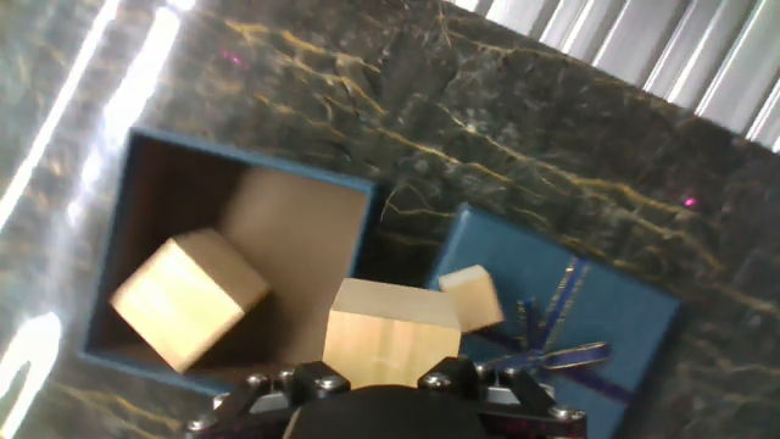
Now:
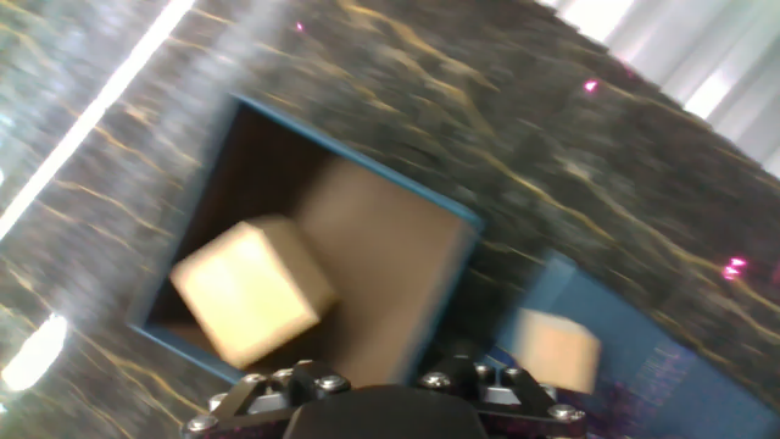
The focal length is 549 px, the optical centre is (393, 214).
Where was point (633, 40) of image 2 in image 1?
out of view
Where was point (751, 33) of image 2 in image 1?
out of view
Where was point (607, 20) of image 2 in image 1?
out of view
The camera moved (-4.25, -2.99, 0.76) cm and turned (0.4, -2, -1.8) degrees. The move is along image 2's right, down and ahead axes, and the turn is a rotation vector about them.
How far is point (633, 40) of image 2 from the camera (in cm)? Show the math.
In image 1: out of view, so can't triangulate
Depth by eye ≈ 34.6 cm
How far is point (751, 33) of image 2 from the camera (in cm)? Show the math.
In image 1: out of view, so can't triangulate
Depth by eye ≈ 34.1 cm
